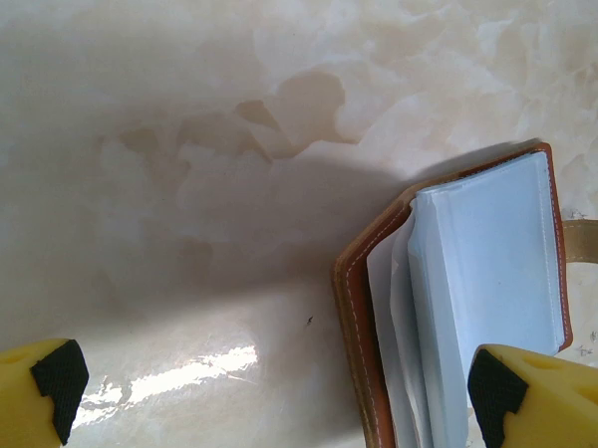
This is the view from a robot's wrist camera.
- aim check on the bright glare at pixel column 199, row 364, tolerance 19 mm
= no
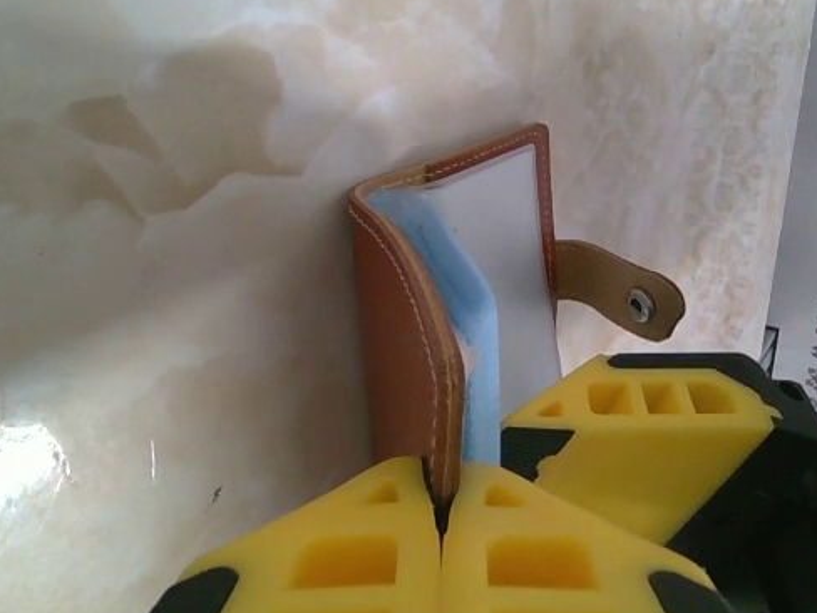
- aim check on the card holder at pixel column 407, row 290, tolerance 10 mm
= no
